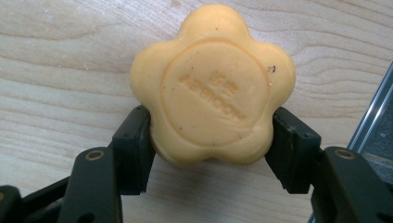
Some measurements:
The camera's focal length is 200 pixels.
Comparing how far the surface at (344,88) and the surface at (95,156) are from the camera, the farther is the surface at (344,88).
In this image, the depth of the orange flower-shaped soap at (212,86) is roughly 6.8 centimeters.
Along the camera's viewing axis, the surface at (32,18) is 9.8 centimeters out.
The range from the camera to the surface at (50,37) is 10.0 centimeters.
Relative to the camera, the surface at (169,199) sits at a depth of 11.9 centimeters.
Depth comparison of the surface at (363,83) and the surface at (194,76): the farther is the surface at (363,83).
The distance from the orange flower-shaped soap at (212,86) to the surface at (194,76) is 0.7 centimeters.
